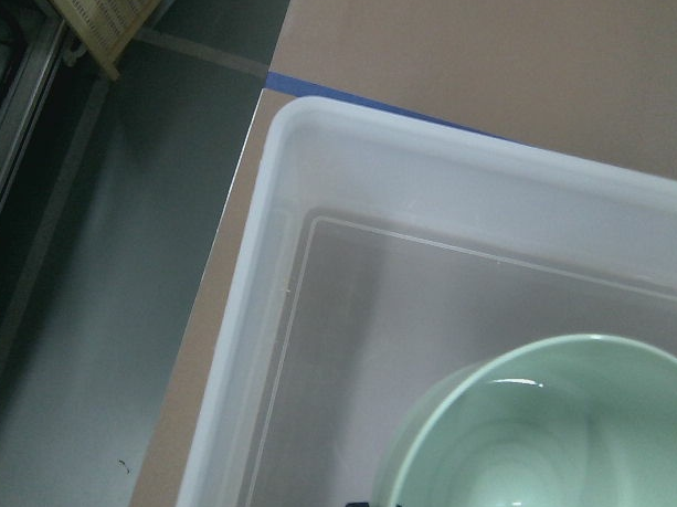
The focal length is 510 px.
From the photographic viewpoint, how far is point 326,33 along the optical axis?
282 millimetres

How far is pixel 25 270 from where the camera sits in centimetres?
103.8

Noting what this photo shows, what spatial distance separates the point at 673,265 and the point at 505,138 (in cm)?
10.5

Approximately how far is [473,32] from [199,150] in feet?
2.93

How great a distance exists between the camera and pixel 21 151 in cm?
101.3

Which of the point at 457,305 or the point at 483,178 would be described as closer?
the point at 483,178

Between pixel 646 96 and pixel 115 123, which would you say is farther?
pixel 115 123

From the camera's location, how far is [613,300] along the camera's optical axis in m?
0.27

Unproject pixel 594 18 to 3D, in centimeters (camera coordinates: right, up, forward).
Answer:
(14.7, 13.5, 29.6)

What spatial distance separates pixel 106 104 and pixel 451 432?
110.9cm

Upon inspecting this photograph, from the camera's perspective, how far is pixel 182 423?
0.797ft

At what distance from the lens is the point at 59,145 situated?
1.08 m

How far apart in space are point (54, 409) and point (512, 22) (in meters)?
1.05

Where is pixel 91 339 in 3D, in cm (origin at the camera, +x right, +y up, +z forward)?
(-49.3, -17.2, 102.2)

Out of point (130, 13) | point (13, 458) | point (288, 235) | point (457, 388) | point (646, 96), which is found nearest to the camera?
point (457, 388)

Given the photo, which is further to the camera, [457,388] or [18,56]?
[18,56]

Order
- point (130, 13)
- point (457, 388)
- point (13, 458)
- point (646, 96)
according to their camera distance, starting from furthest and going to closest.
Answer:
1. point (130, 13)
2. point (13, 458)
3. point (646, 96)
4. point (457, 388)

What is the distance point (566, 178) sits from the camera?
0.18m

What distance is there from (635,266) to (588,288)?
26 millimetres

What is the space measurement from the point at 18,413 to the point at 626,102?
1.13 m

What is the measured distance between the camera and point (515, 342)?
0.26 metres

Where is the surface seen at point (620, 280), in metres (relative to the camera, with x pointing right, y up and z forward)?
(0.148, -0.014, 0.271)

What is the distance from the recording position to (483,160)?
0.587 ft
